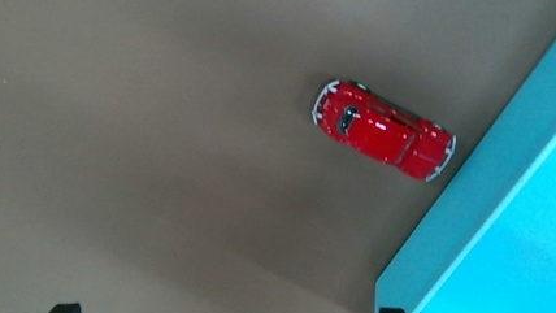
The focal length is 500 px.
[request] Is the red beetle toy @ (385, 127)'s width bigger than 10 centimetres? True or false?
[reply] false
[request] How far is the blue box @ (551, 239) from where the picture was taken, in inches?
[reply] The depth is 17.0 inches.
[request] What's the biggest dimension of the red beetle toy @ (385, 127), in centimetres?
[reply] My estimate is 11.3 centimetres.
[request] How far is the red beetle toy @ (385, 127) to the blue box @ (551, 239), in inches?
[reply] Roughly 7.6 inches in a straight line.
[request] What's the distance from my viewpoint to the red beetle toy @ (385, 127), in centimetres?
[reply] Looks like 37.6 centimetres.
